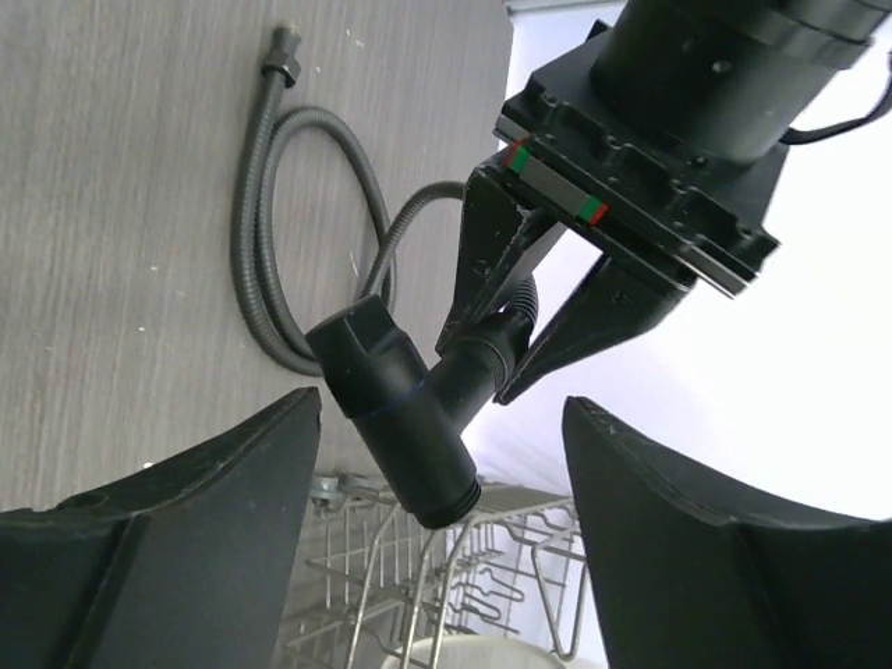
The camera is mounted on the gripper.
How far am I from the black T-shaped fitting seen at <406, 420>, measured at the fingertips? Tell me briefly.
I'd put it at 16 mm.
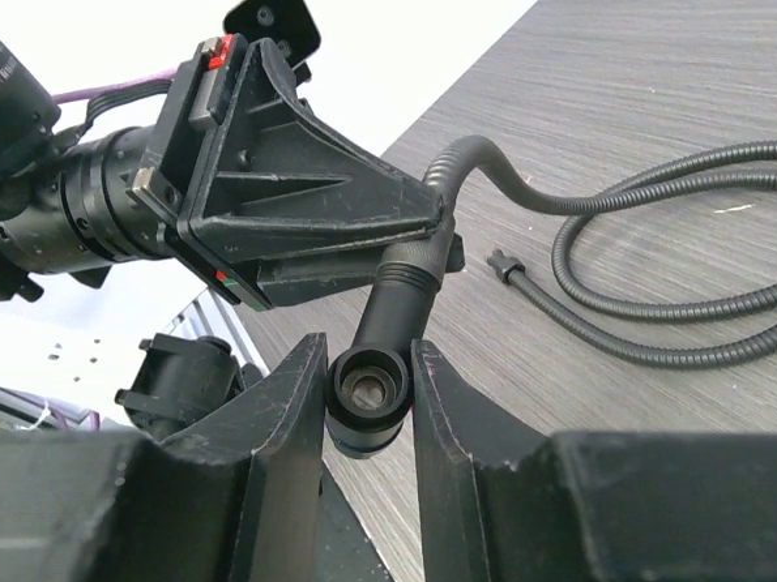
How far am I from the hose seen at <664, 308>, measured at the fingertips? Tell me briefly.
I'd put it at 285 mm.
